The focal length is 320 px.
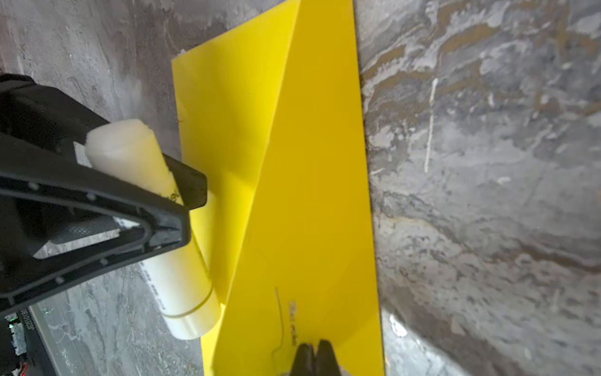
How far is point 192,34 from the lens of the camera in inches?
6.35

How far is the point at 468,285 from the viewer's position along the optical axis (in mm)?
93

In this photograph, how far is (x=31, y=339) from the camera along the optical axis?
396mm

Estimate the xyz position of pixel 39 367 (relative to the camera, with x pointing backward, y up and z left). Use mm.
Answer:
(-384, -194, 301)

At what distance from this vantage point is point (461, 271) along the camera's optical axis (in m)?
0.09

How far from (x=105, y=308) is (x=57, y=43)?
0.21 meters

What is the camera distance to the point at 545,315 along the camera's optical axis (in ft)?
0.27

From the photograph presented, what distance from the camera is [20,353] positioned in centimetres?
40.2

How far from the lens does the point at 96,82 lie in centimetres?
23.5

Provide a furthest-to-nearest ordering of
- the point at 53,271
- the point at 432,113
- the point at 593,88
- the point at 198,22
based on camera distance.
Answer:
the point at 198,22
the point at 53,271
the point at 432,113
the point at 593,88

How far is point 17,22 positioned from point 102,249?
37.2cm

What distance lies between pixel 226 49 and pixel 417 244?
112 millimetres

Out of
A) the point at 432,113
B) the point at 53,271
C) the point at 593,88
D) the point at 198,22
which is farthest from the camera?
the point at 198,22

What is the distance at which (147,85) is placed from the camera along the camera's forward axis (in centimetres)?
19.2

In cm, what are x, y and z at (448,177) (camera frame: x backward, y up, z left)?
(-9.3, 0.3, -4.4)

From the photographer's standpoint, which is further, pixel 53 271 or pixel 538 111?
pixel 53 271

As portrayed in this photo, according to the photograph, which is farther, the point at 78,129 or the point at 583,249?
the point at 78,129

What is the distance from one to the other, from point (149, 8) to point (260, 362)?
18.6cm

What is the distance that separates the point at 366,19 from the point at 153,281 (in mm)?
125

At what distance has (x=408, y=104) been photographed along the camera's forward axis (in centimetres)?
9.8

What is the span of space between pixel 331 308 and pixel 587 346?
0.07 meters

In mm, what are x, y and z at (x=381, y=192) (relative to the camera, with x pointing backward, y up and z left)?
(-107, -1, -27)

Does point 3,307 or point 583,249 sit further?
point 3,307
